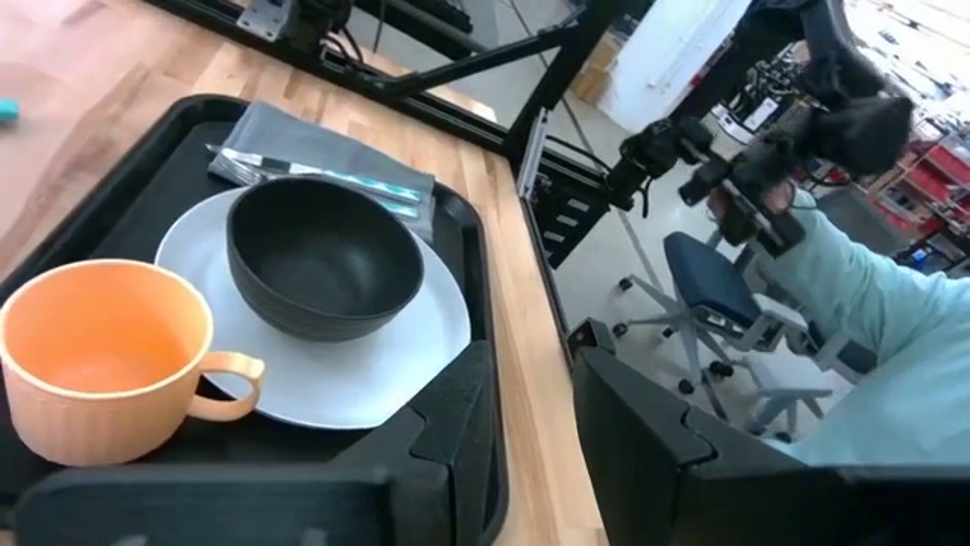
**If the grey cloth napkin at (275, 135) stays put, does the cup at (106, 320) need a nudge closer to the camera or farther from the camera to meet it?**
farther

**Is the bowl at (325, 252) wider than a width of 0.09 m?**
yep

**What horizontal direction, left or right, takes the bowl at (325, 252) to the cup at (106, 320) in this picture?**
left

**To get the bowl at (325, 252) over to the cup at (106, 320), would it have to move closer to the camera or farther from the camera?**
closer

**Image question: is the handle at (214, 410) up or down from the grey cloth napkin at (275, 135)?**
down

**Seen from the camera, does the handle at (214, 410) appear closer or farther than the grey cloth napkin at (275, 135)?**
closer

